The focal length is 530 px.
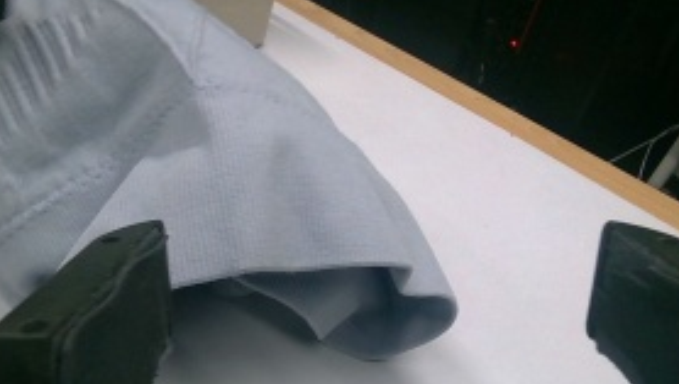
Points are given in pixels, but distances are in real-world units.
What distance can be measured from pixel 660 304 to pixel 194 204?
0.338ft

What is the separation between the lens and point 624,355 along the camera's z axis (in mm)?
88

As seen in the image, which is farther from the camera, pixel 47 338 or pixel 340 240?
pixel 340 240

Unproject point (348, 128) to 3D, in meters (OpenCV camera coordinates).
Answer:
(0.006, -0.044, 0.375)

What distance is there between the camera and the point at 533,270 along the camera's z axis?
11.39 inches

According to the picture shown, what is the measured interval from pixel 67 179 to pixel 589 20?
5.733 ft

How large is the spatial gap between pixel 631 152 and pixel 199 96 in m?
1.75

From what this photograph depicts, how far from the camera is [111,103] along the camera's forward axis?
0.538ft

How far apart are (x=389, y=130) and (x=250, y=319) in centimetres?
20.9

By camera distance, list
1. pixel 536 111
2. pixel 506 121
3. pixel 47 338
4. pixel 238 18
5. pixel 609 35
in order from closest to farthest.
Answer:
pixel 47 338 < pixel 238 18 < pixel 506 121 < pixel 609 35 < pixel 536 111

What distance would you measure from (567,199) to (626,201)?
0.09m

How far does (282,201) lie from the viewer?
148 millimetres

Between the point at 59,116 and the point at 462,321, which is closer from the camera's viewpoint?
the point at 59,116

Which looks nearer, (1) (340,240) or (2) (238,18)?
(1) (340,240)

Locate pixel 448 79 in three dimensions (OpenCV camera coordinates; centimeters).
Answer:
(11.3, -11.6, 55.8)

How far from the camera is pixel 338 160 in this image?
0.543 feet

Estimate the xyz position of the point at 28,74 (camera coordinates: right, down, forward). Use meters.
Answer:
(-0.098, -0.037, 0.167)

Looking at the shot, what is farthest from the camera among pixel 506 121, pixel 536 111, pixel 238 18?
pixel 536 111

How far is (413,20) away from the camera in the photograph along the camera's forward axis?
1.57 m

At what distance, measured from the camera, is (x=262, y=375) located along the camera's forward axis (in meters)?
0.20

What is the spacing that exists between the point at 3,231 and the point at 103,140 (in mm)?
42

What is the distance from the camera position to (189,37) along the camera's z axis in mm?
166

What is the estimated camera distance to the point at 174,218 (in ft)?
0.42
